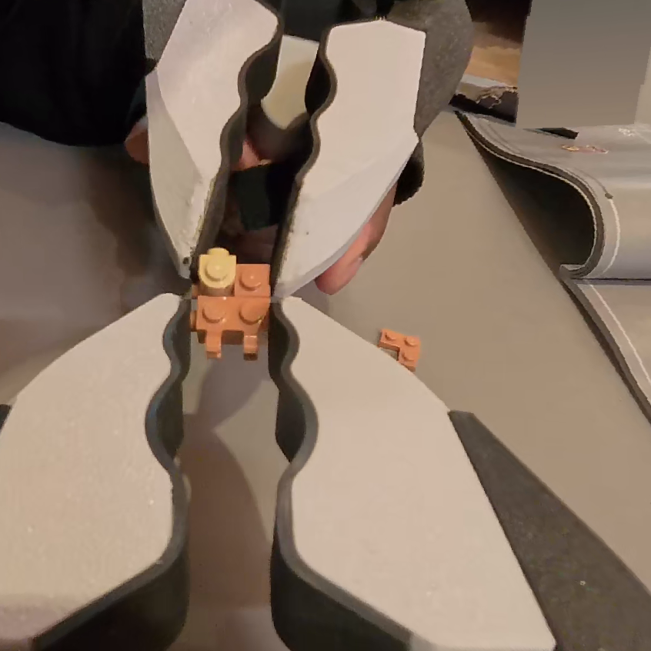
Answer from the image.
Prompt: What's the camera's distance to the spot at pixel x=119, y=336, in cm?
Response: 10.6 cm

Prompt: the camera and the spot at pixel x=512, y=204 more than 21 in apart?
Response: nope

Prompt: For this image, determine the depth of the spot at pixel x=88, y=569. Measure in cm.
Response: 6.5 cm

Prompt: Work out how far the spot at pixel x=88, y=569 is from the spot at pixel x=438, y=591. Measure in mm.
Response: 39 mm

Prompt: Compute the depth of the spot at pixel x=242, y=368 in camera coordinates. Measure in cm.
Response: 23.2 cm

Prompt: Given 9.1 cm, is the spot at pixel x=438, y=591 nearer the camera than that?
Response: yep

